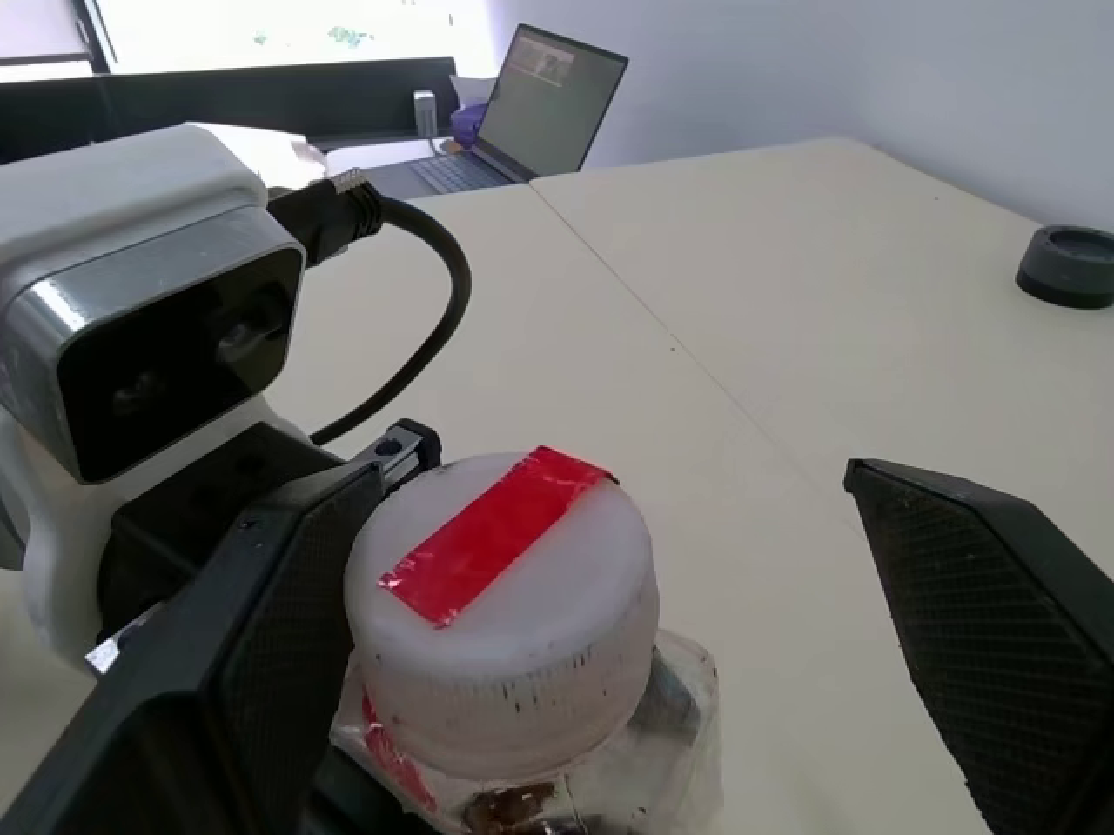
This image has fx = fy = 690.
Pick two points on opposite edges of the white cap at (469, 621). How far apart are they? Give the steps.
Real span ~ 3.7 cm
Edge pixels: (354, 637), (656, 596)
Span in pixels = sqrt((656 - 354)**2 + (637 - 596)**2) = 305 px
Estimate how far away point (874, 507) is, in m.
0.093
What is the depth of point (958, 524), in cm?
7.6
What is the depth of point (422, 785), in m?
0.090
